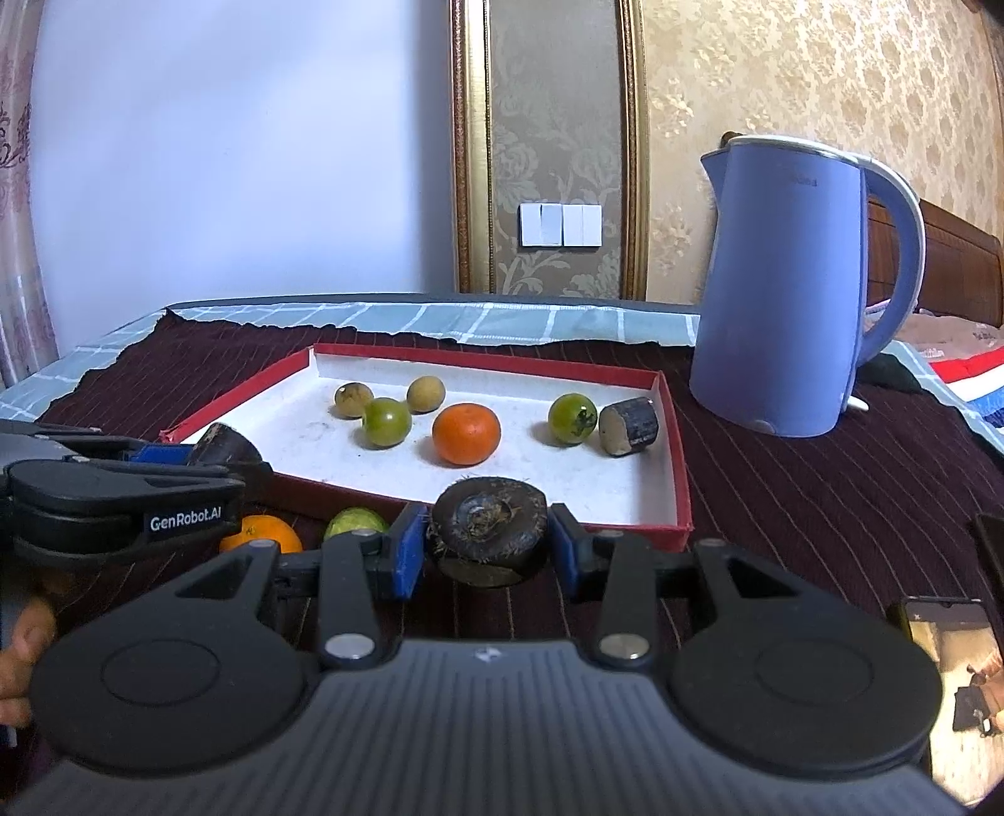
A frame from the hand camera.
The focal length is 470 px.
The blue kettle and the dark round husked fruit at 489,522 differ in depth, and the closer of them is the dark round husked fruit.
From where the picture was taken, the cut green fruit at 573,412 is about 12 in away.
